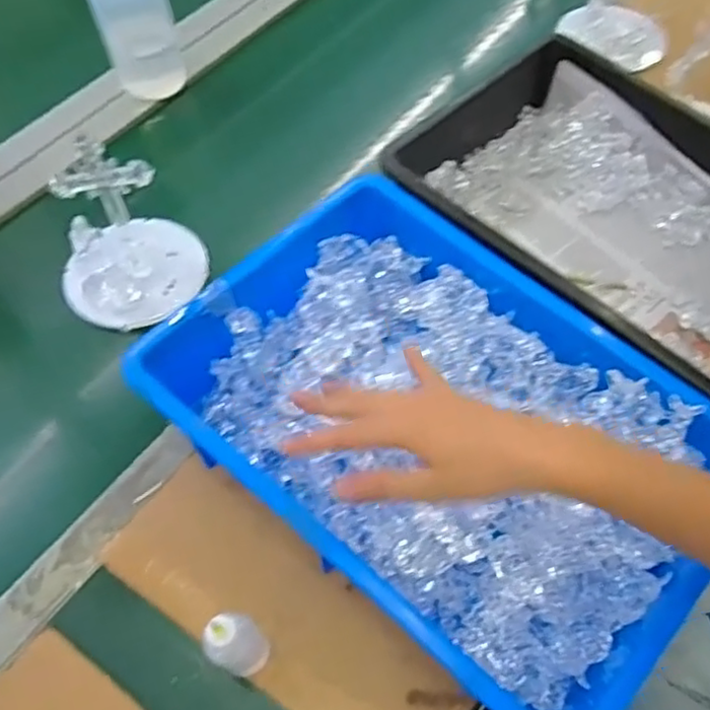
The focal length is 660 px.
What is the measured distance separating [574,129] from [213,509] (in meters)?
0.525

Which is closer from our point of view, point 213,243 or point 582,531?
point 582,531

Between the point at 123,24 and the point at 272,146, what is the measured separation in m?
0.227

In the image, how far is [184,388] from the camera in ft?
1.749

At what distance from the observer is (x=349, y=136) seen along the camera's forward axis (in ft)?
3.354

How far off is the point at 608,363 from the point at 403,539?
218 millimetres

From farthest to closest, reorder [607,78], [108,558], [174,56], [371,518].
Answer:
[174,56], [607,78], [108,558], [371,518]

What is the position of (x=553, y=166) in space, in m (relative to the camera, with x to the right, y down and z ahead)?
(0.210, -0.192, 0.705)

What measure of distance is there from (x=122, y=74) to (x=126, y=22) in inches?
2.10

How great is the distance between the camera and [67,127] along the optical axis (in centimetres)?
81.4

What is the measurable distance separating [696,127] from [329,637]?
586 millimetres

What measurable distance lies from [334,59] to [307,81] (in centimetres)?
5.1

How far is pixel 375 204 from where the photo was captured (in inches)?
23.19

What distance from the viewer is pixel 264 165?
93.9cm

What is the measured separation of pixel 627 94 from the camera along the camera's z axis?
26.77 inches

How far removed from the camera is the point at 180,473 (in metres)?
0.551

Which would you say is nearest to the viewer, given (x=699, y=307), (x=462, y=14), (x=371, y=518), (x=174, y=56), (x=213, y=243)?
(x=371, y=518)

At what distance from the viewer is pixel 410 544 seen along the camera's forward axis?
0.427 metres

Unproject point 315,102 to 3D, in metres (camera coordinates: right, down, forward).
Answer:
(-0.046, -0.334, 0.966)

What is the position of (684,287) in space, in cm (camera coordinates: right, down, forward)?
(33.3, -6.6, 64.9)

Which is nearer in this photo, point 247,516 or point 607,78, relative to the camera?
point 247,516

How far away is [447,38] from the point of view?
106.3 centimetres

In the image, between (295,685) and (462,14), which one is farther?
(462,14)
